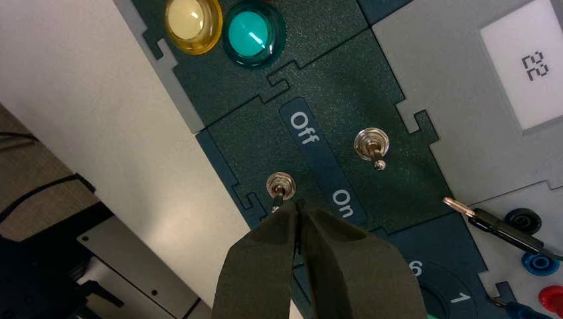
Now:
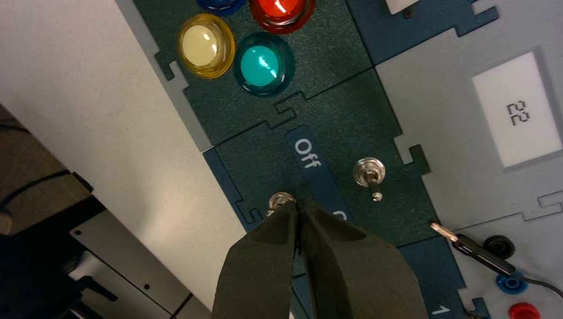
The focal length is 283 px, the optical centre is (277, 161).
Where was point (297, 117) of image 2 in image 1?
[291, 89]
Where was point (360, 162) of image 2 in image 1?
[361, 133]
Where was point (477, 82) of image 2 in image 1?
[485, 34]
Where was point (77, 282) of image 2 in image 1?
[81, 286]
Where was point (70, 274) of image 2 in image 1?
[78, 280]
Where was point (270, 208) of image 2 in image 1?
[268, 191]
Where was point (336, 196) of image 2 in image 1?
[338, 173]
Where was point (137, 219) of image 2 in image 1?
[141, 220]
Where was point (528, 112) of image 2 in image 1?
[546, 64]
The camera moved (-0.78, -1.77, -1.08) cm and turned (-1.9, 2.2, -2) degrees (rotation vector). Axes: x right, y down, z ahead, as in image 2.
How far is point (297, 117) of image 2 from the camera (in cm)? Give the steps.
Match in image 1: (291, 89)
Lens distortion: small
With the camera's turn undone = (291, 89) rotated by (1.9, -2.2, 2) degrees = (283, 79)
Shift in y = 79 - 117 = -38 px
Pixels from centre = 79 - 161 = -82 px
Depth = (focal length · move down - pixels from centre · move ahead) / shift = (283 · (-1.77) - (-82) · (-1.08)) / (-38) = (-500.91 - 88.56) / (-38) = -589.47 / (-38) = 15.5 cm
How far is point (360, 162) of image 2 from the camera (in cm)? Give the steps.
Match in image 1: (361, 133)
Lens distortion: small
With the camera's turn undone = (361, 133) rotated by (1.9, -2.2, 2) degrees = (351, 127)
Shift in y = 127 - 162 = -35 px
Pixels from centre = 127 - 161 = -34 px
Depth = (focal length · move down - pixels from centre · move ahead) / shift = (283 · (-1.77) - (-34) · (-1.08)) / (-35) = (-500.91 - 36.72) / (-35) = -537.63 / (-35) = 15.4 cm
